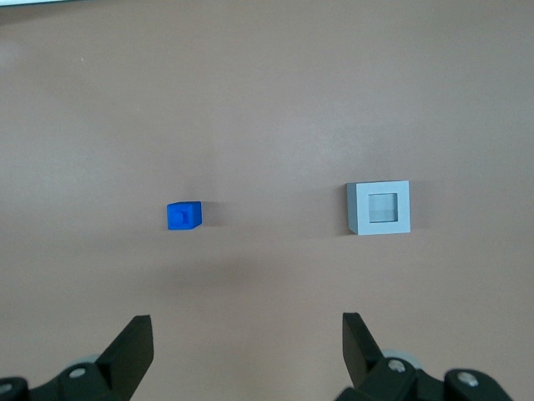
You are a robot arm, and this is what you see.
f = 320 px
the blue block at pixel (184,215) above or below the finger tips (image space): above
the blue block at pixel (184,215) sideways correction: left 14.4cm
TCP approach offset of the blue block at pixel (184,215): 41.0cm
